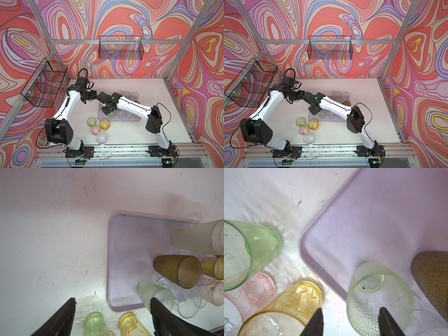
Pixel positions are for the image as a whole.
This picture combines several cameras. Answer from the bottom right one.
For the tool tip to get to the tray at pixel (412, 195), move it 93 mm to the right, 58 mm up and 145 mm forward.
